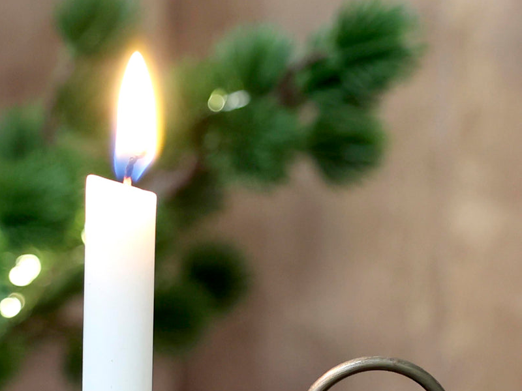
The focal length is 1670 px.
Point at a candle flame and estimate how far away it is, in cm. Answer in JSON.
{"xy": [136, 122], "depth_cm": 55.5}
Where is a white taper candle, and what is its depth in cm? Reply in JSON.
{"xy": [118, 345], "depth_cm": 52.5}
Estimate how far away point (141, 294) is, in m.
0.527
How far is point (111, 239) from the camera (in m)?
0.524
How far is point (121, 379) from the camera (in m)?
0.525
